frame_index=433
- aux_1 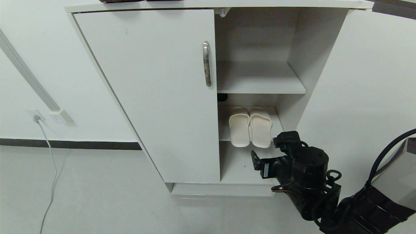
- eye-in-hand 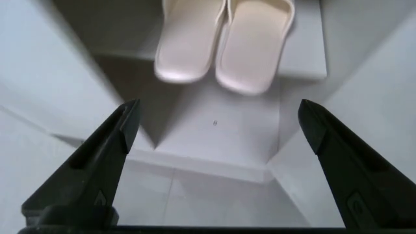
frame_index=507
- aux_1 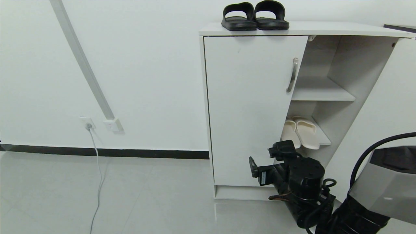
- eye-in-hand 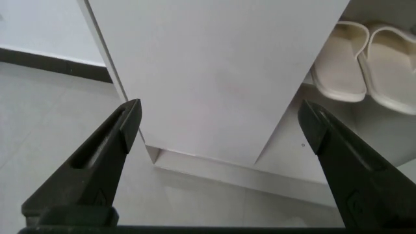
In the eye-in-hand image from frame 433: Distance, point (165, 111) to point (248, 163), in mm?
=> Roughly 213 mm
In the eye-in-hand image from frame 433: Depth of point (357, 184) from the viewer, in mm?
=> Roughly 81 mm
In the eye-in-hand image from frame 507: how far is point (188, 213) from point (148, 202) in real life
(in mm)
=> Roughly 108 mm
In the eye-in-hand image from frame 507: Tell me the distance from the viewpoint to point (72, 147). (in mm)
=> Roughly 637 mm
